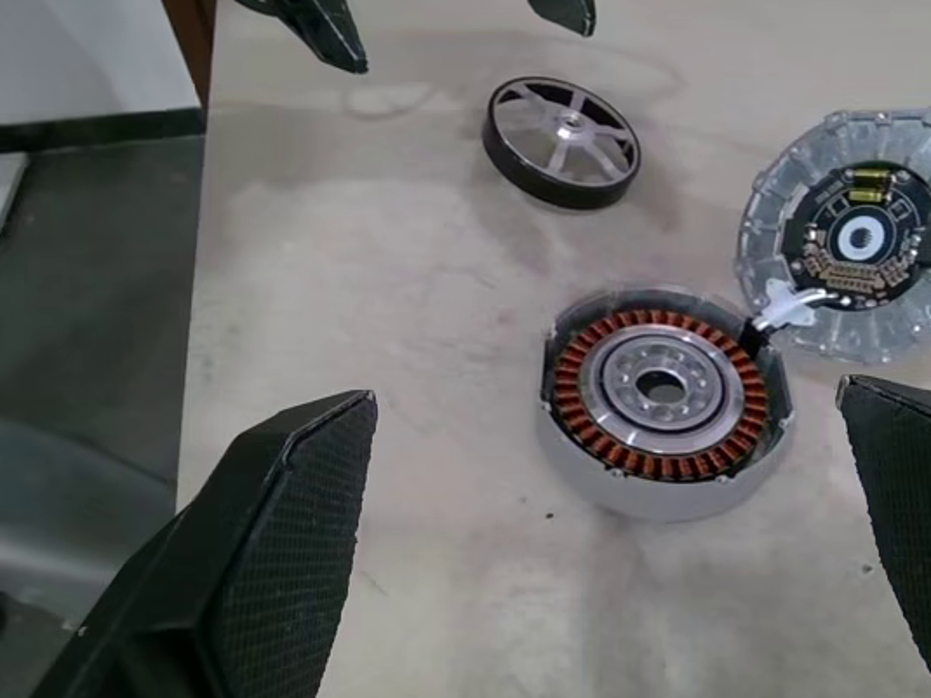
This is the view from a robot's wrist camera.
the spoked rotor at pixel (561, 140) measured width = 8.1cm
the spoked rotor at pixel (561, 140) to the lid at pixel (874, 232) straight line = 16.3cm
further back: the lid at pixel (874, 232) or the spoked rotor at pixel (561, 140) = the spoked rotor
